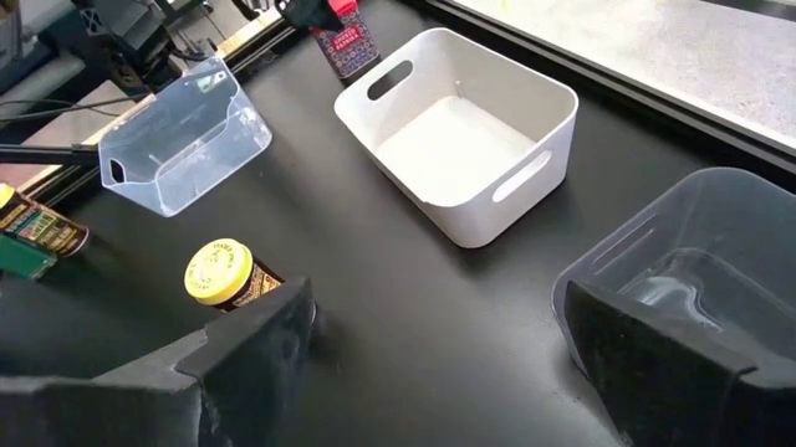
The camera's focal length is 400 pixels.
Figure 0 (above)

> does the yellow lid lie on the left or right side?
Left.
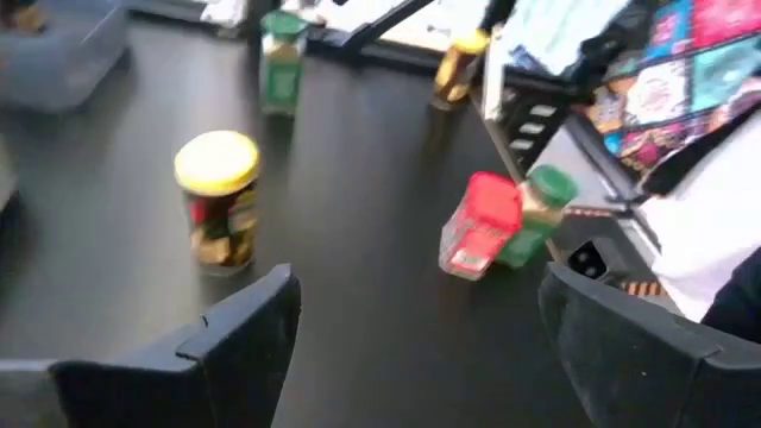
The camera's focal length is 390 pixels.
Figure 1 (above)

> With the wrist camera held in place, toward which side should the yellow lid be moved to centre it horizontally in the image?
Right.
